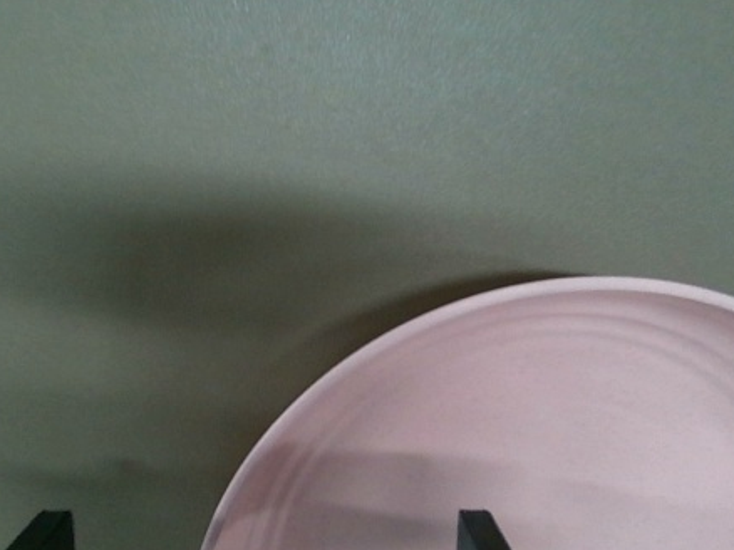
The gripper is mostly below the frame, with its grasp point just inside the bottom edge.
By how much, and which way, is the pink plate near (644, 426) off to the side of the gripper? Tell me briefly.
Maybe 0.101 m to the right.
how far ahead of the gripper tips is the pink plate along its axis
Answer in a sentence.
I'd say 0.012 m.
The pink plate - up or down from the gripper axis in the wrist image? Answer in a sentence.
That's a move up.
